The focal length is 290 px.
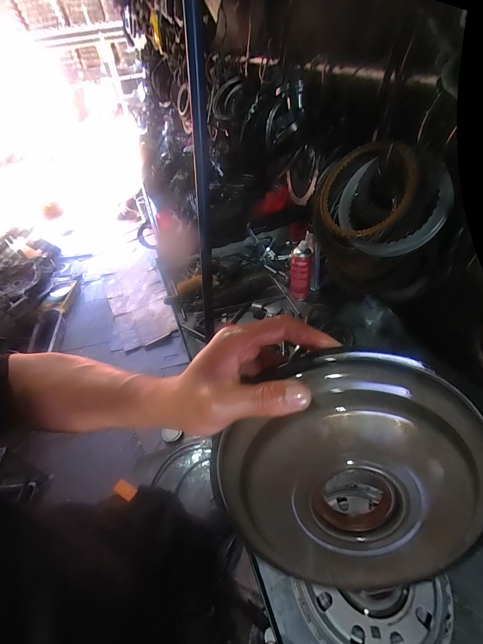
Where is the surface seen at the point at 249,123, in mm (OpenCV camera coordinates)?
(25, -602, 866)

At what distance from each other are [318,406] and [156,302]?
2112 millimetres

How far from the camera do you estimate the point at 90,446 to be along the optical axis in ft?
4.565

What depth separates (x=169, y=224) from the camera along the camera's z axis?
49.38 inches

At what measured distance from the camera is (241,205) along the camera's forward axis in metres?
1.126

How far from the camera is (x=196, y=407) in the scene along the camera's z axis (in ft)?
0.688

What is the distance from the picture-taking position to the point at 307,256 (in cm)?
82.6

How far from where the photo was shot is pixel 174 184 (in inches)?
59.76

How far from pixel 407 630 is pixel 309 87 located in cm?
105.6

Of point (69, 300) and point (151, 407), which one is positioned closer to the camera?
point (151, 407)

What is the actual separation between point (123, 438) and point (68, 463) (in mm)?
247

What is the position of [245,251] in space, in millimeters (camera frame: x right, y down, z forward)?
(16, -270, 1092)

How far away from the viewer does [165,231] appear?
50.71 inches

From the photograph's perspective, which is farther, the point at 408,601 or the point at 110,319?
the point at 110,319

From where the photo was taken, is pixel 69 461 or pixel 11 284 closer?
pixel 69 461

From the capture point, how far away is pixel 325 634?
0.352 m

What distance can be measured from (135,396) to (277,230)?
105.5 cm

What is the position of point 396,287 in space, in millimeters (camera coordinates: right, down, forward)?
(326, -73, 599)

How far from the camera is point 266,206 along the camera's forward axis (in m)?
1.219

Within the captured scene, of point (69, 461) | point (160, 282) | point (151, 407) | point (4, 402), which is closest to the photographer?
point (151, 407)

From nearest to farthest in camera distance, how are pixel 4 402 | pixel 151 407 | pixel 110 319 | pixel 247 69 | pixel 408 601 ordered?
pixel 151 407
pixel 4 402
pixel 408 601
pixel 247 69
pixel 110 319

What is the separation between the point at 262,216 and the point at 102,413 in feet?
3.358

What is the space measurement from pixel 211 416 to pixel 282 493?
88 millimetres
